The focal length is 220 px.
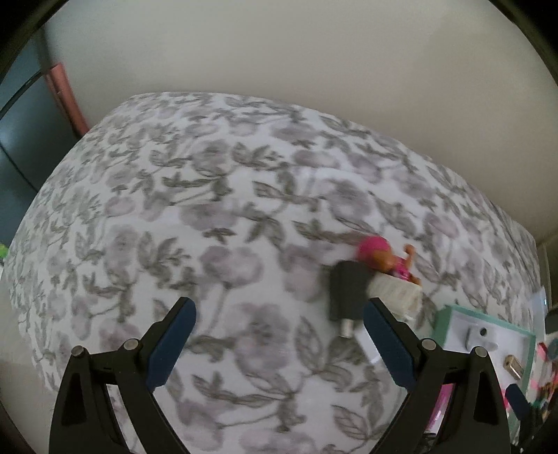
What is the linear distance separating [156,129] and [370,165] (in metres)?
0.399

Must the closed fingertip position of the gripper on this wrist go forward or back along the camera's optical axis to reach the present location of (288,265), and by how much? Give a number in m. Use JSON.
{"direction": "forward", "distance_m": 0.086}

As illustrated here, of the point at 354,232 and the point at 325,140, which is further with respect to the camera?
the point at 325,140

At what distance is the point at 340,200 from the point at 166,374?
240mm

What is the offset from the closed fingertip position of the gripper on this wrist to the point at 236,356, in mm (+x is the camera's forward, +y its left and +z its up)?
(45, 39, -73)

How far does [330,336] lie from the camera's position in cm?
18.5

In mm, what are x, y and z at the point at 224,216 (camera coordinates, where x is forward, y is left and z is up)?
(237, 61, 26)

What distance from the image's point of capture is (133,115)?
0.382 m

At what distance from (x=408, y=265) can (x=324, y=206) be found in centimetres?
11.7

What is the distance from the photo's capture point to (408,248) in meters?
0.194

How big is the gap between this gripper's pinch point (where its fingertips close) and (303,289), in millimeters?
81

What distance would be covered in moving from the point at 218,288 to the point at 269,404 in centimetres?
12.5

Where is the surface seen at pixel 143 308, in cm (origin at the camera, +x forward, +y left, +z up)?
(19.1, 14.5, -7.4)

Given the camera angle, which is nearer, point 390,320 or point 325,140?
point 390,320

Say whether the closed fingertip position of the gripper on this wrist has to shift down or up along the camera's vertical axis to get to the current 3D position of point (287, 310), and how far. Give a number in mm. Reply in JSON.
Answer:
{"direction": "down", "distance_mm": 32}

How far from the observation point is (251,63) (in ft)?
1.084

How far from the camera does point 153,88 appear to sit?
44.7 cm

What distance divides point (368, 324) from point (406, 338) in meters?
0.032

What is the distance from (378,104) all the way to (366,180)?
0.182 meters

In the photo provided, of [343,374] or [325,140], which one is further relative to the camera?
[325,140]

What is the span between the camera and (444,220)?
244 mm

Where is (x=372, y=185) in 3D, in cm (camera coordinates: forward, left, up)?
(26.6, -12.8, 7.4)

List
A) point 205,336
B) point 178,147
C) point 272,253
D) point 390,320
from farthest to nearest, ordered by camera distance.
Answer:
point 178,147 → point 272,253 → point 205,336 → point 390,320

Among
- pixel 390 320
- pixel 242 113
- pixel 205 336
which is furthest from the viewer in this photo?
pixel 242 113

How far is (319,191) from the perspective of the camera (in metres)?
0.257

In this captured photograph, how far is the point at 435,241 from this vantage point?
0.729ft

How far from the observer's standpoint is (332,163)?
0.283m
